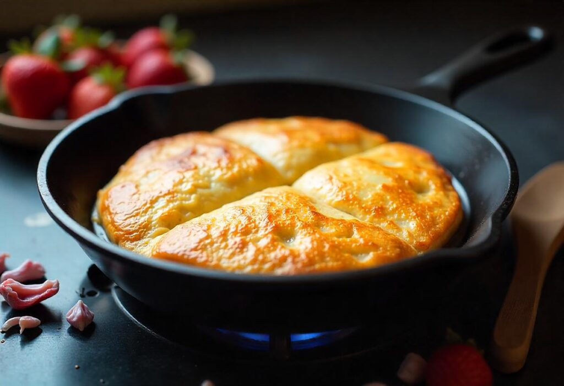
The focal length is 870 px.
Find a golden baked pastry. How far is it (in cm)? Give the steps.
Location: (277, 218)
Opposite edges: (99, 198), (457, 198)
Size in pixels = 457 - 99 = 358 px
Physical size ≈ 18.9 cm
Distance = focal length · physical size / size in pixels = 870 · 18.9 / 358 = 45.9 cm
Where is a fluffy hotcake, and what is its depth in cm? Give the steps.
Location: (278, 238)
Opposite edges: (155, 240), (414, 249)
Size in pixels = √((414 - 155)² + (249 - 240)²) = 259 px
Physical size ≈ 12.4 cm
Distance = focal length · physical size / size in pixels = 870 · 12.4 / 259 = 41.7 cm
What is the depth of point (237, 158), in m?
0.49
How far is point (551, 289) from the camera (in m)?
0.48
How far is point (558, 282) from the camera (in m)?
0.49
